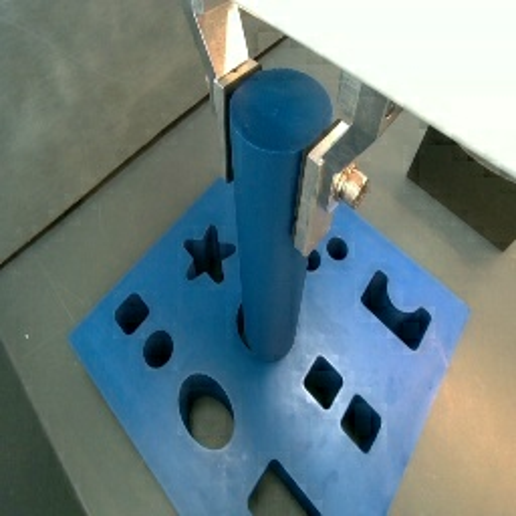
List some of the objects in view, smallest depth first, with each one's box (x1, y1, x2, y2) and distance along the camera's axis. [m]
- blue board with holes: [71, 181, 468, 516]; 0.220 m
- black block: [407, 127, 516, 250]; 0.329 m

